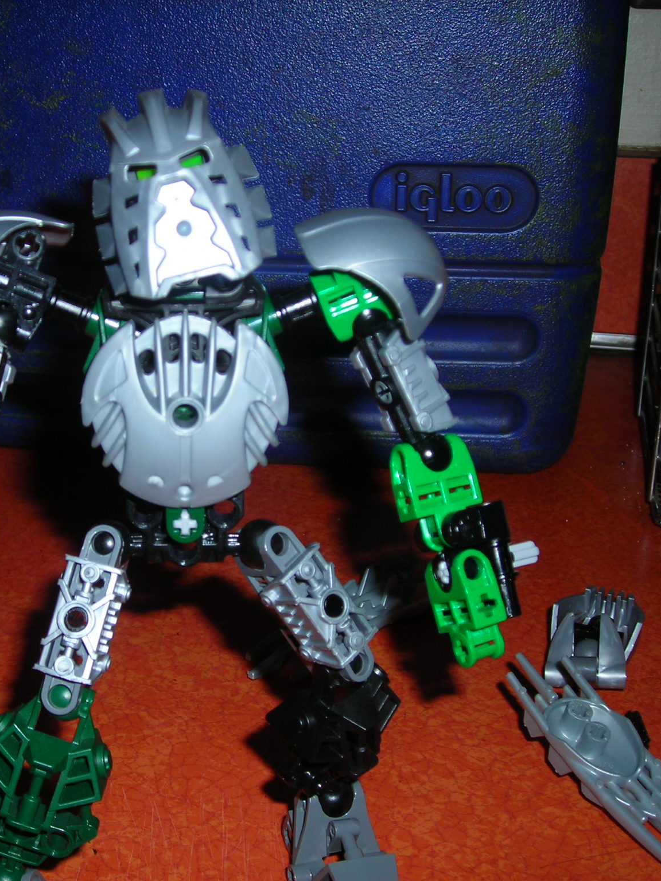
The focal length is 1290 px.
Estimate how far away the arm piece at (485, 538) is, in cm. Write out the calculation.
Edges: (483, 503), (510, 617)
Actual size ≈ 2.8 cm
Apparent size = sqrt((510 - 483)^2 + (617 - 503)^2) = 117 px
Depth = focal length * actual size / apparent size = 1290 * 2.8 / 117 = 30.9 cm
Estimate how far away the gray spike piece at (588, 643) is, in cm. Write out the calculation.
Edges: (593, 586), (594, 686)
Actual size ≈ 3.1 cm
Apparent size = sqrt((594 - 593)^2 + (686 - 586)^2) = 100 px
Depth = focal length * actual size / apparent size = 1290 * 3.1 / 100 = 40.0 cm
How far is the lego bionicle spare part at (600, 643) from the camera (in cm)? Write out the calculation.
Edges: (594, 586), (594, 686)
Actual size ≈ 3.1 cm
Apparent size = 686 - 586 = 100 px
Depth = focal length * actual size / apparent size = 1290 * 3.1 / 100 = 40.0 cm
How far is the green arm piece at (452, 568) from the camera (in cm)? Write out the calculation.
Edges: (427, 438), (503, 653)
Actual size ≈ 5.3 cm
Apparent size = sqrt((503 - 427)^2 + (653 - 438)^2) = 228 px
Depth = focal length * actual size / apparent size = 1290 * 5.3 / 228 = 30.0 cm
